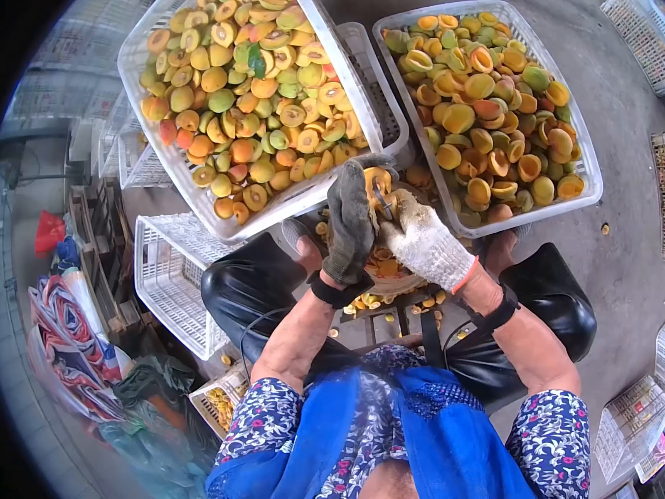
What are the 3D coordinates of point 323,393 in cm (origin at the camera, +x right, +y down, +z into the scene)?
(-1.4, 15.9, 25.4)

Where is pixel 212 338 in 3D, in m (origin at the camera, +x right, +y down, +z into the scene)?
(-0.399, 0.281, 0.734)

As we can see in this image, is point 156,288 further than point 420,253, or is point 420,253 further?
point 156,288

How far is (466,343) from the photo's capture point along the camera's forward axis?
15.60 inches

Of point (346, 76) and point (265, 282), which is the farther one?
point (265, 282)

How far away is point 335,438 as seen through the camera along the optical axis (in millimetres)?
190

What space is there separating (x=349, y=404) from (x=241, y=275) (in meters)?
0.298

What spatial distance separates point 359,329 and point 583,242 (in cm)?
79.1

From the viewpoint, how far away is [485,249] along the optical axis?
62.0 cm

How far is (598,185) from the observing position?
10.97 inches

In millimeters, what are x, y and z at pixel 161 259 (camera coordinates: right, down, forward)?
(-809, 38, 1003)

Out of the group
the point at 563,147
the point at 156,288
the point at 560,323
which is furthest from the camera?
the point at 156,288

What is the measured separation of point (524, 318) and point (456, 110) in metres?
0.344

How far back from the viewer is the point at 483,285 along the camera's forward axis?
24.4cm

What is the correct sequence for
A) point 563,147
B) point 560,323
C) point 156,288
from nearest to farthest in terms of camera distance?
1. point 560,323
2. point 563,147
3. point 156,288

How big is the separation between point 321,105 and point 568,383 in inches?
22.39

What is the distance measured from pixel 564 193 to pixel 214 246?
100.3 cm

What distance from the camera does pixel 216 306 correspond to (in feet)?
1.379

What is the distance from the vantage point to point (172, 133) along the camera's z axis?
0.386 meters

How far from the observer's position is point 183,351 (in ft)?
4.151

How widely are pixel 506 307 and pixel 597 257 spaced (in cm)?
67.9

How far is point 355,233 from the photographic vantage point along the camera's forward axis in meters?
0.275
